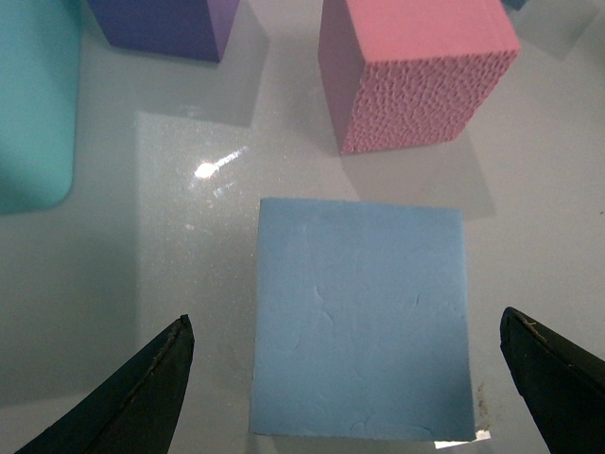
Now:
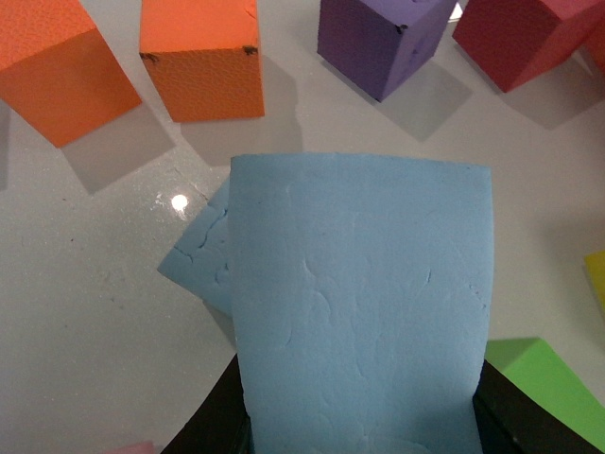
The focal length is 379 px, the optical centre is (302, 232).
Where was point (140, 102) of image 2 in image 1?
out of view
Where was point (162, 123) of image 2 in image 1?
out of view
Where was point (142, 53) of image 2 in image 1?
out of view
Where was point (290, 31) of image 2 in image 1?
out of view
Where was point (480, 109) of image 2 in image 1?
out of view
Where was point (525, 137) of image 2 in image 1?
out of view
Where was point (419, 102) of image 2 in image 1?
out of view
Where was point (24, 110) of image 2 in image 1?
out of view
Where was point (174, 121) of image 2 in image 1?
out of view
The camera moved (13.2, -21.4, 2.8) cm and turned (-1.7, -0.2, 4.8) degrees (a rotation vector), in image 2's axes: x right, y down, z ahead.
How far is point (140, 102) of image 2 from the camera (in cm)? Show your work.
Same point in image 1: out of view, so can't triangulate
Estimated depth ≈ 24.3 cm
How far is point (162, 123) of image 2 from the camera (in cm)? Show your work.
Same point in image 1: out of view, so can't triangulate
Estimated depth ≈ 24.2 cm
